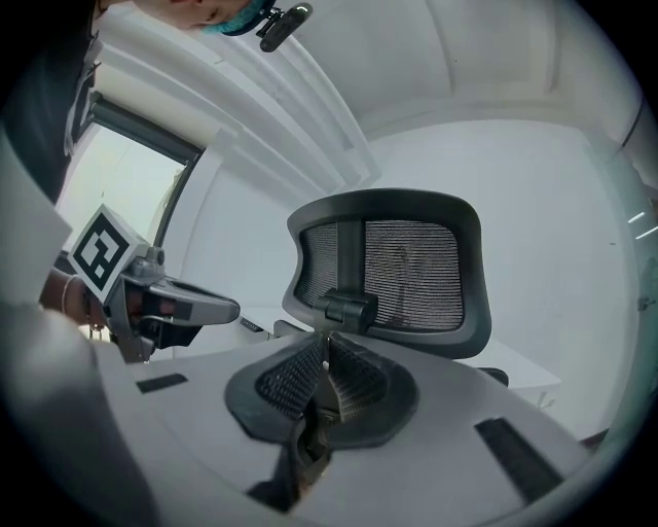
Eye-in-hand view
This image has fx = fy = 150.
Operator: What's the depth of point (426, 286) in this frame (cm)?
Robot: 15.9 centimeters
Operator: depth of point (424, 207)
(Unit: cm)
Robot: 13.0 centimeters
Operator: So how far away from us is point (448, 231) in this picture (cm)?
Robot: 14.1 centimeters
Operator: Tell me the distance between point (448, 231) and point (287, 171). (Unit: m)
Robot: 1.196 meters
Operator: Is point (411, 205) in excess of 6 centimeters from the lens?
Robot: yes
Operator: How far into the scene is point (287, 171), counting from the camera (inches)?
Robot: 41.6 inches
